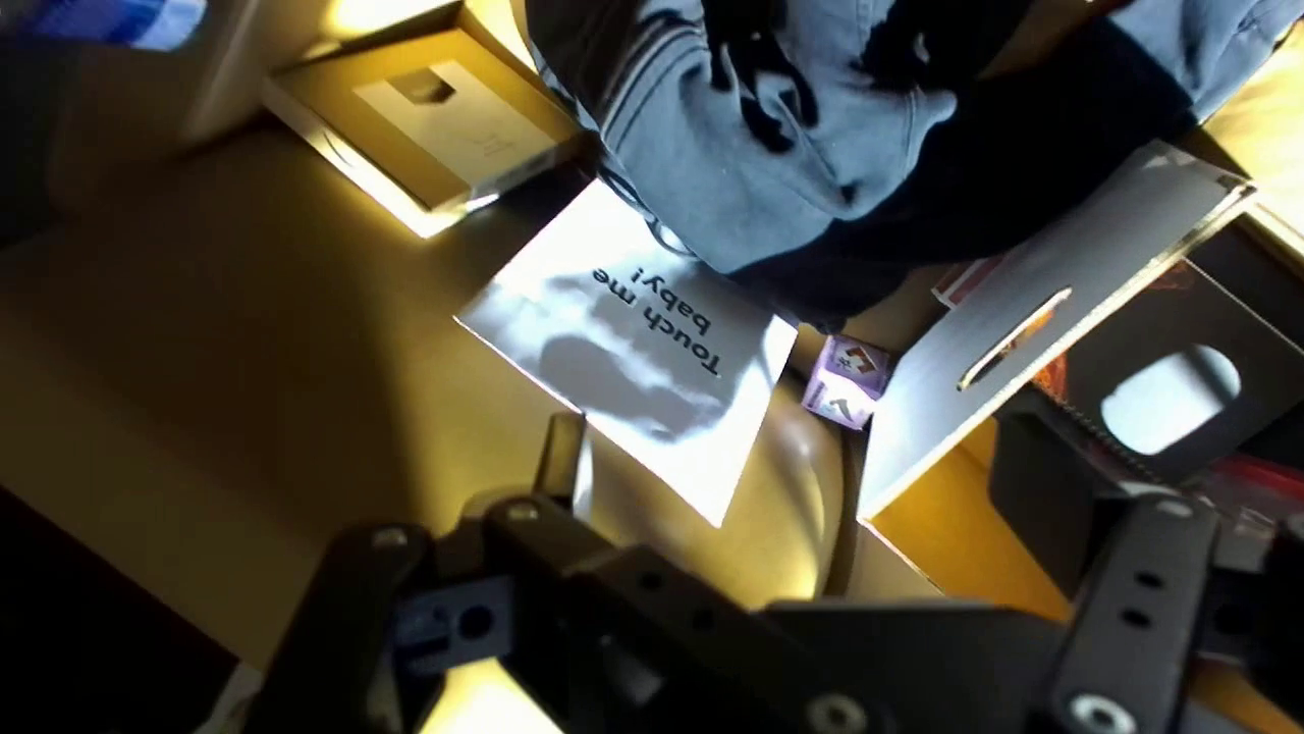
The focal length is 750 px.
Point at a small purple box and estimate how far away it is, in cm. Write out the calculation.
Location: (848, 383)
Endpoints: (831, 420), (864, 342)
Size in the image = √((864 - 831)² + (420 - 342)²) = 85 px
Real size ≈ 8.8 cm
Depth = focal length · real size / size in the image = 750 · 8.8 / 85 = 77.6 cm
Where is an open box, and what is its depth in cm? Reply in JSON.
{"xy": [938, 402], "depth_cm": 59.2}
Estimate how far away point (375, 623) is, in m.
0.090
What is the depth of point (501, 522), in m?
0.113
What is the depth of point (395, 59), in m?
0.658
